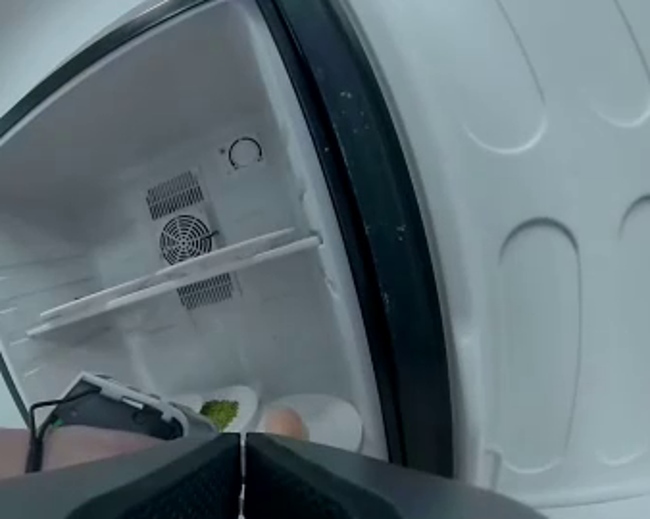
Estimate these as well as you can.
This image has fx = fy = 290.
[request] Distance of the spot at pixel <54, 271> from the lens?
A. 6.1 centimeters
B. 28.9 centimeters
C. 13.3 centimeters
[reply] B
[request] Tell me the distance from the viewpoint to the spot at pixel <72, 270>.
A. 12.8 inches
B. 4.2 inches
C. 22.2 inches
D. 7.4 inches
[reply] A
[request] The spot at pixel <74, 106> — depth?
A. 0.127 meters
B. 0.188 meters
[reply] B
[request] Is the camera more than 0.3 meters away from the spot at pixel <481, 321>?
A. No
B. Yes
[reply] A
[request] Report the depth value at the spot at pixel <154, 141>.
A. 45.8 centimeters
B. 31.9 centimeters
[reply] B
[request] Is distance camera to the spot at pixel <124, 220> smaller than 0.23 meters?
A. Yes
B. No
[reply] B
